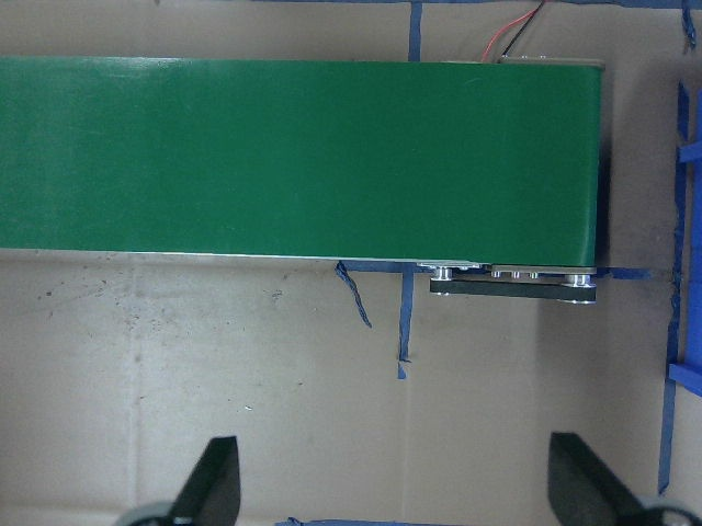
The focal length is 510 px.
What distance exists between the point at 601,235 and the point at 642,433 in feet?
0.605

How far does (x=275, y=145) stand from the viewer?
0.391m

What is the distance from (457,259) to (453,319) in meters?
0.094

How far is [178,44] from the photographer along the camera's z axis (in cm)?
46.1

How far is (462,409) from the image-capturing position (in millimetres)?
465

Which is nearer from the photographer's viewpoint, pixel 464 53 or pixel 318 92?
pixel 318 92

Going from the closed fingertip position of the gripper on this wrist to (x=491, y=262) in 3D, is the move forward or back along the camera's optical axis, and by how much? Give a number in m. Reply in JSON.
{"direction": "forward", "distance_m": 0.226}

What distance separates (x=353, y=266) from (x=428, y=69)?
0.178 m

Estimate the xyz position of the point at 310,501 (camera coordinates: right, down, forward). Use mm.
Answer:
(-39, 221, 473)

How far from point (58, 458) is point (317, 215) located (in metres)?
0.346

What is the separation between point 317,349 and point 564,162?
10.24 inches

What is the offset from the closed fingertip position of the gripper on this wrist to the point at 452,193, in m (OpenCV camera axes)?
(0.064, -0.111, 0.227)

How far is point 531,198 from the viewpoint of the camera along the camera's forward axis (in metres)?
0.386

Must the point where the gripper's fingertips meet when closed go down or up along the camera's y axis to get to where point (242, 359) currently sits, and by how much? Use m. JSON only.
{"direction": "down", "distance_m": 0.032}

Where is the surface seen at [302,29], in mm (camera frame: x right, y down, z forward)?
(-46, -210, 457)

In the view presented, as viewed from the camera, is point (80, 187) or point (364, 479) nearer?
point (80, 187)

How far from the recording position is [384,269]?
0.463 metres

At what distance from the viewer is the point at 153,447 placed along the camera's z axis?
1.561ft

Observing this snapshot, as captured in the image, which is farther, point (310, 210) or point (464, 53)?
point (464, 53)

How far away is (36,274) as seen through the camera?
472 millimetres

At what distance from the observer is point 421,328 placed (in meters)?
0.464

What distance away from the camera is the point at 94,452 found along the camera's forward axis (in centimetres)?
47.8

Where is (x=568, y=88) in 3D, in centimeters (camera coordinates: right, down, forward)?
(16.1, -13.1, 38.1)

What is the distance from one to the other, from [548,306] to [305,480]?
0.274 metres

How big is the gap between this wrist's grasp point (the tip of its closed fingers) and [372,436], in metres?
0.326
